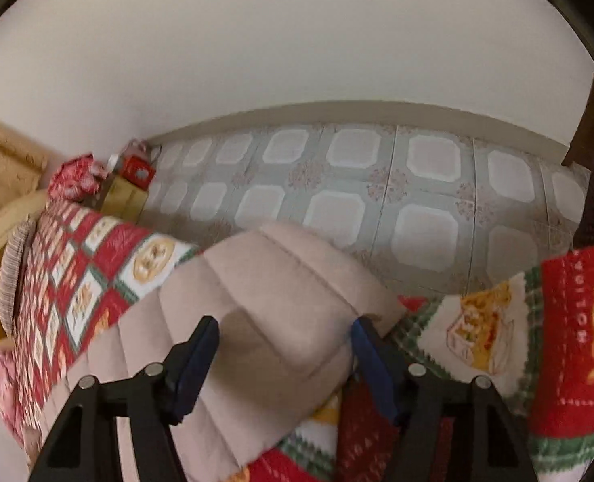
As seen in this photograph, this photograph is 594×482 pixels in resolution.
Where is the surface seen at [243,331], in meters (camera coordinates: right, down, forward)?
(-0.028, 0.047, 0.121)

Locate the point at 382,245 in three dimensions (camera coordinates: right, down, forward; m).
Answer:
(0.252, 0.011, 0.701)

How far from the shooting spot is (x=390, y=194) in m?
0.751

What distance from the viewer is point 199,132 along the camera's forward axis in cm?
126.2

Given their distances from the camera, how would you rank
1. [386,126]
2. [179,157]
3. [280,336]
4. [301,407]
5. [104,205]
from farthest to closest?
[179,157]
[104,205]
[386,126]
[280,336]
[301,407]

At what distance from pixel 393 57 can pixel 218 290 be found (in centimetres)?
80.4

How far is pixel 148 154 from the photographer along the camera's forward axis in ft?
4.834

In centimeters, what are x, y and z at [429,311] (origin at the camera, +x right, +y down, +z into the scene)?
(7.7, 3.9, 12.5)

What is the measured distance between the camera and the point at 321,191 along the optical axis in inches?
33.53

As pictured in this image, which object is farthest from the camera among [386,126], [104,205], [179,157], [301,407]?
[179,157]

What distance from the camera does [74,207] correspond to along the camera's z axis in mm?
472

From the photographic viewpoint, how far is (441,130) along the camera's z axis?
2.501ft

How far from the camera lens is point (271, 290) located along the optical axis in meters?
0.134

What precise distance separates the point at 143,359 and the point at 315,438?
117mm

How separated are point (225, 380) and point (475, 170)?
90.3 centimetres

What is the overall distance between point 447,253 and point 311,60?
739mm

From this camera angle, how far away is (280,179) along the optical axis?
0.945 m

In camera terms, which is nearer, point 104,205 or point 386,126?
point 386,126

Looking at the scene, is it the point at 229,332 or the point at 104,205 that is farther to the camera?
the point at 104,205

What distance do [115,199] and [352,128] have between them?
1283mm

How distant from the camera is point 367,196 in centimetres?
78.0

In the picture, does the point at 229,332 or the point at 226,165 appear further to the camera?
the point at 226,165

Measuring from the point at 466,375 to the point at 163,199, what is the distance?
144.3 centimetres
